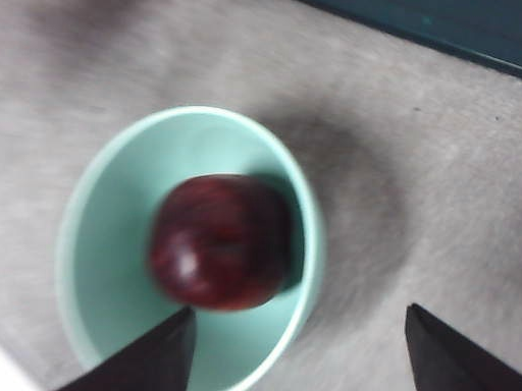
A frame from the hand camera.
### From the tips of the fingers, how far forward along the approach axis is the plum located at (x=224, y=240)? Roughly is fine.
5 centimetres

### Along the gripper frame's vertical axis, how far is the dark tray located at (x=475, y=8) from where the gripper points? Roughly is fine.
8 centimetres up

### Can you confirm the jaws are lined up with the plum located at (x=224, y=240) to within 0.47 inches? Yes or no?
no

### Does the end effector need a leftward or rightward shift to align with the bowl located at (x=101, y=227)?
left

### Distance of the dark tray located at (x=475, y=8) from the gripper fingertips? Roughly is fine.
16 centimetres

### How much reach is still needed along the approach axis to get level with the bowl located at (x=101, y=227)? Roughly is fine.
8 centimetres

